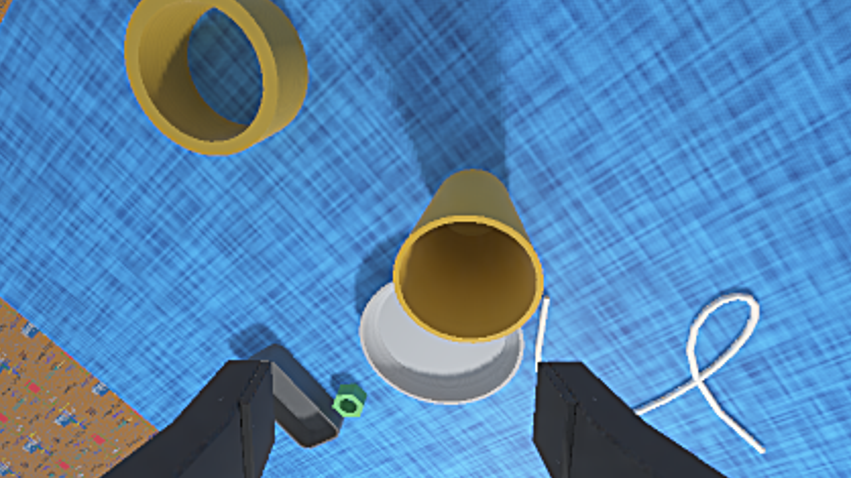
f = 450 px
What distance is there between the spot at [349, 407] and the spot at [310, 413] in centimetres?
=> 4.6
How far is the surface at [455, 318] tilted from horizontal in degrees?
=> 84
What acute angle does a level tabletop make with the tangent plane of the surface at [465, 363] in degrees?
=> 0
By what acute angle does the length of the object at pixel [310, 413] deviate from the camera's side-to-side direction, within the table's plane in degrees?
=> 54
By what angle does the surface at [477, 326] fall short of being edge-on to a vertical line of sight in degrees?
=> 7
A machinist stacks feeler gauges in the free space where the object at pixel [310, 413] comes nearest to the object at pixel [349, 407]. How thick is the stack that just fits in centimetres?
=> 0.6
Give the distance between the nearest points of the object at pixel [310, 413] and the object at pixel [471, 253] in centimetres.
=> 18.3
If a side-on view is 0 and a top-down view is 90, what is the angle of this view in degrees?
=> 63
